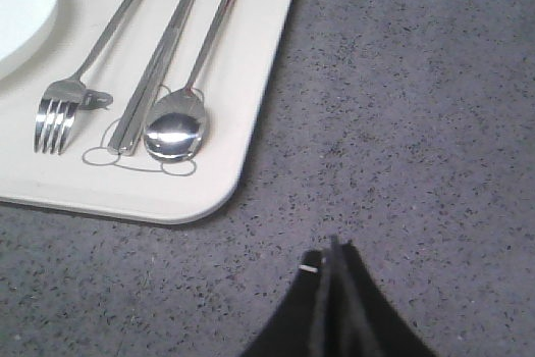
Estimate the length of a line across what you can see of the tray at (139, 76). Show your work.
Actual span ~ 16.7 cm
Opposite edges: (24, 63), (263, 91)
Span in the image = sqrt((263 - 24)**2 + (91 - 63)**2) = 241 px
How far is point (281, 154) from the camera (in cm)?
31.0
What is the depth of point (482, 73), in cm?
36.0
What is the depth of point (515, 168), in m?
0.309
